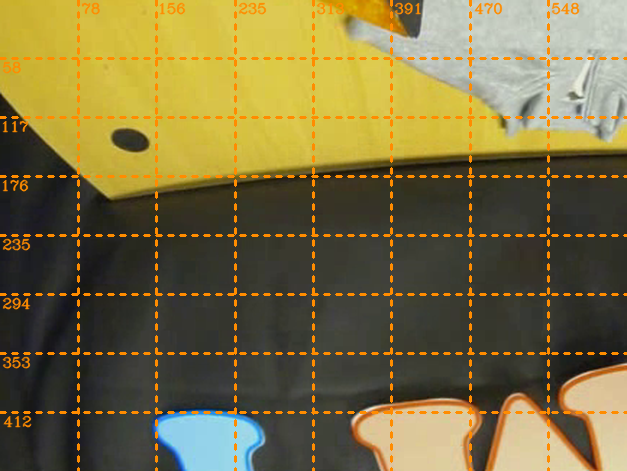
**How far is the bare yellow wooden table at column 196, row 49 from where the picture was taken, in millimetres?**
443

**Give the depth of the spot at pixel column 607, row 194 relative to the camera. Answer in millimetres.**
523

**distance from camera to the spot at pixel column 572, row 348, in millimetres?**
464

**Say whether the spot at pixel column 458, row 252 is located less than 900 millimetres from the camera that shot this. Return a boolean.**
true

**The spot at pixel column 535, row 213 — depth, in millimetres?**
545

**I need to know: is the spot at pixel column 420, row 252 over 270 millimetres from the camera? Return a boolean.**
true

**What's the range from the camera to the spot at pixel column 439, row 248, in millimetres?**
565

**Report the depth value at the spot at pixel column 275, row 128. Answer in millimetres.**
569

